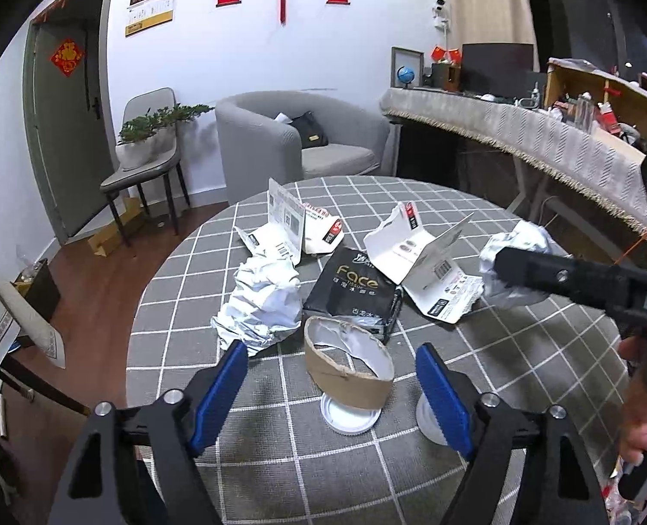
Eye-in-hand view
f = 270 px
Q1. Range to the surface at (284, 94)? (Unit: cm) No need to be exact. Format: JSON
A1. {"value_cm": 123}

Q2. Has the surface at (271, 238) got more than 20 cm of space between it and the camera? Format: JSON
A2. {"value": true}

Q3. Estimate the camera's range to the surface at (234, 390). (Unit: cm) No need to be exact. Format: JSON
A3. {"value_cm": 9}

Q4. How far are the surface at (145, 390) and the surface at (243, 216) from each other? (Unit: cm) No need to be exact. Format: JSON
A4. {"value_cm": 22}

